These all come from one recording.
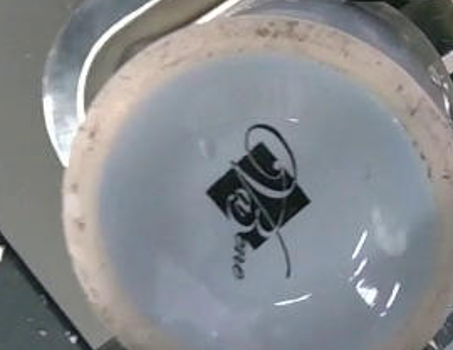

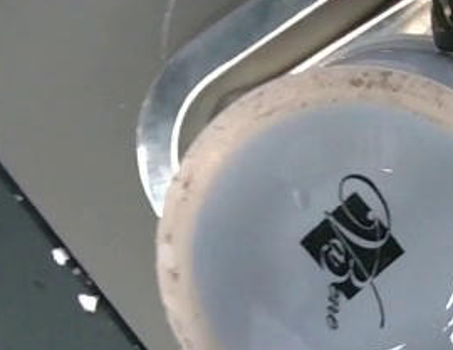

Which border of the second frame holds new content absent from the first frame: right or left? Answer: left
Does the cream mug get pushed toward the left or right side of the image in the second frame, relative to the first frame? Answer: right
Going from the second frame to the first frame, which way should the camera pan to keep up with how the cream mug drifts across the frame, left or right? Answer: left
